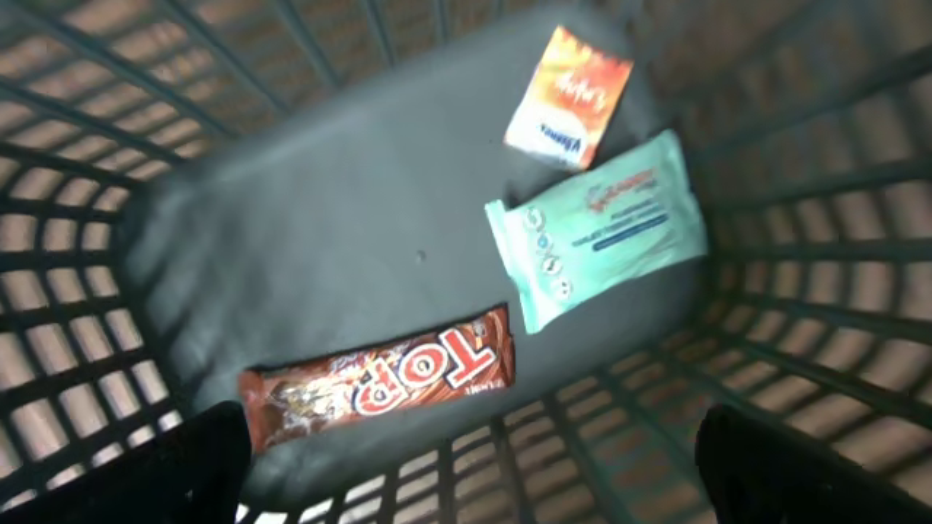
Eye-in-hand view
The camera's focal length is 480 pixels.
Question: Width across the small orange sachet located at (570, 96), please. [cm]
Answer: around 5.4 centimetres

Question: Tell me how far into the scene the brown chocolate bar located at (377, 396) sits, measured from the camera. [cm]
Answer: around 28.8 centimetres

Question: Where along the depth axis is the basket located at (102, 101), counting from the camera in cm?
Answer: around 21.1 centimetres

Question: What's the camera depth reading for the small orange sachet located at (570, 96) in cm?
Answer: around 28.1 centimetres

